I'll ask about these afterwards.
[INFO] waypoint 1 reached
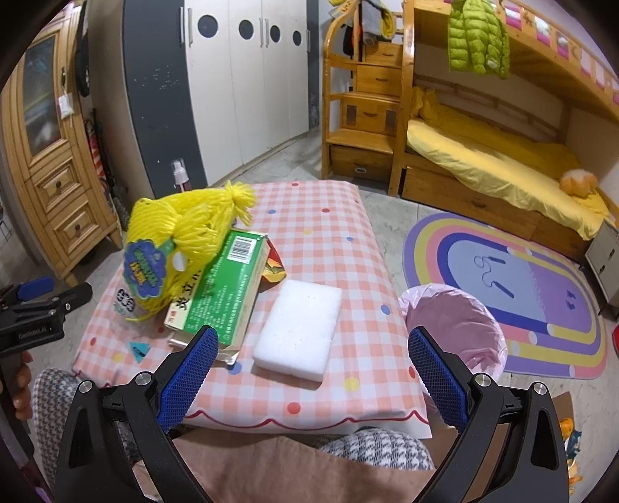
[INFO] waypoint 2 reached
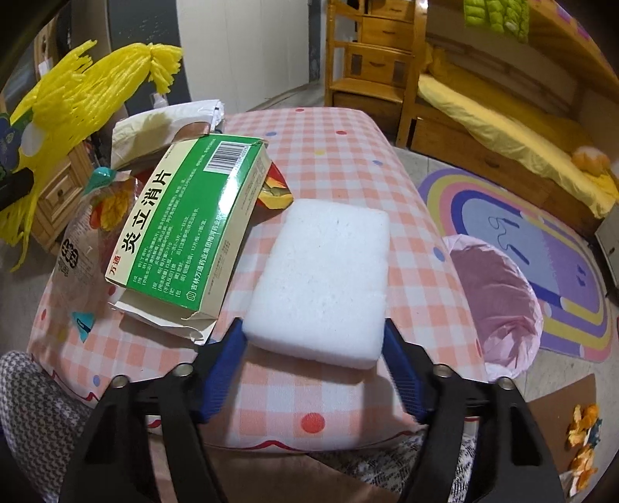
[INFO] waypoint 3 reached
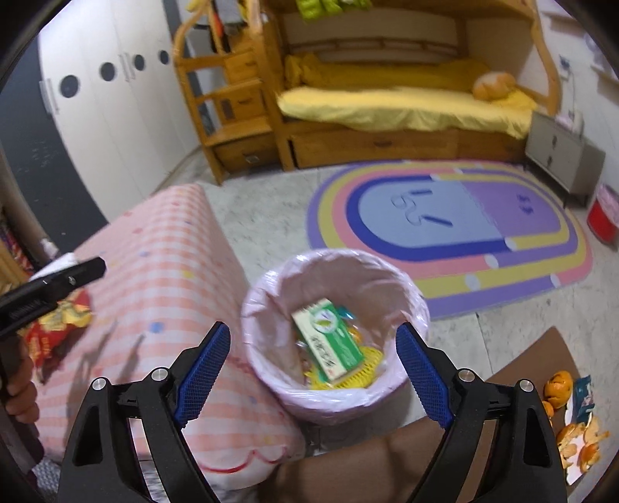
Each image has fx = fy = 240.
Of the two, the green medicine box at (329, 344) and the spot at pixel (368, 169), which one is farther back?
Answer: The spot at pixel (368, 169) is the farther one.
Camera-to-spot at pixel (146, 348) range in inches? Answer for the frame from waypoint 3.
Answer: It's about 6.8 inches away.
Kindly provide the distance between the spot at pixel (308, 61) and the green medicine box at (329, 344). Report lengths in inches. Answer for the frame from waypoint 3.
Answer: 83.1 inches
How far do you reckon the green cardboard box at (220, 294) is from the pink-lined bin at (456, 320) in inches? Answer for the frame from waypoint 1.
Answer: Close to 20.7 inches.
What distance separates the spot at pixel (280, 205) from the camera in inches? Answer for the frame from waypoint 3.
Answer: 41.0 inches or so.
